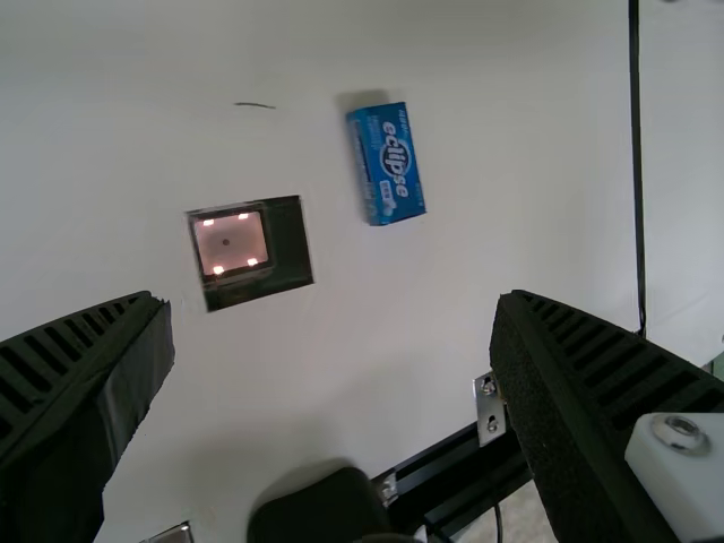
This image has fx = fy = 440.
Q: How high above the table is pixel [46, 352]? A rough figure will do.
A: 17 centimetres
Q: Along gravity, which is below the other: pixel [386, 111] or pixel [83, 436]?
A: pixel [386, 111]
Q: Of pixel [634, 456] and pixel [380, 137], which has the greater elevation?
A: pixel [634, 456]
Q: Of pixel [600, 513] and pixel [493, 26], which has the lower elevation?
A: pixel [493, 26]
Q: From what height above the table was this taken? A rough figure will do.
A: 27 centimetres
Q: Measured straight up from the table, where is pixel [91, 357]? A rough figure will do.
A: 17 centimetres
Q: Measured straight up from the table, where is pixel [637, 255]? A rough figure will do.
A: 0 centimetres
